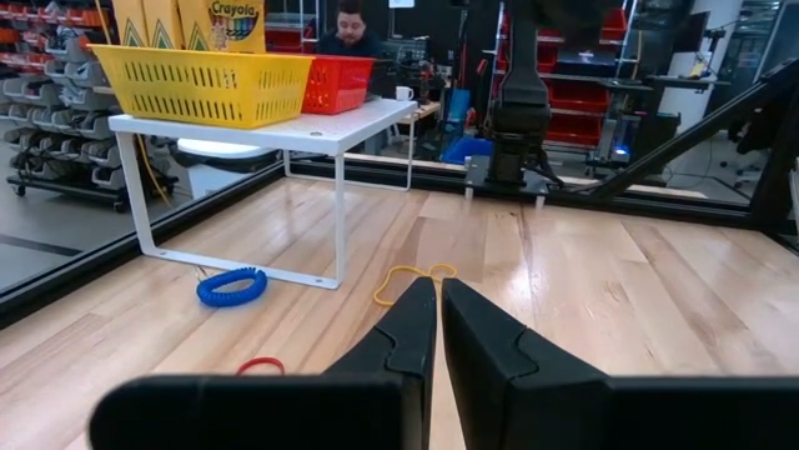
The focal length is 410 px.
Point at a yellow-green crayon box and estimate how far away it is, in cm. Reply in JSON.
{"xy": [222, 23], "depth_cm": 33.0}
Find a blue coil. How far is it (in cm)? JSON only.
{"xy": [215, 299], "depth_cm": 33.3}
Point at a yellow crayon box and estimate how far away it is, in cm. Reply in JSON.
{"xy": [165, 29], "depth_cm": 31.8}
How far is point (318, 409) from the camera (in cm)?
3.5
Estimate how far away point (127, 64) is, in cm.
32.0
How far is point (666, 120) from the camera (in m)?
3.321
